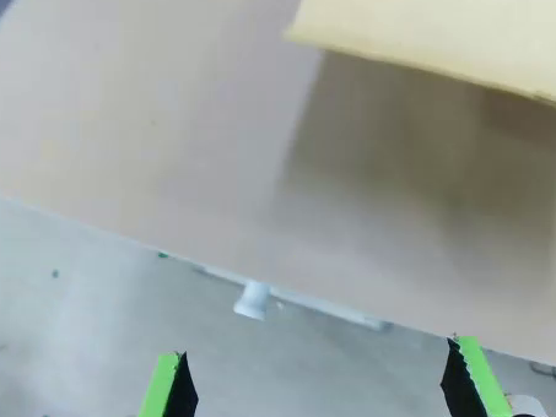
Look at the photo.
distance the surface at (87, 191) to the tan cardboard panel located at (517, 17): 10.4 inches.
camera depth of the surface at (317, 341): 38.3 inches.
distance from the surface at (257, 391) to the surface at (154, 334): 11.1 inches.
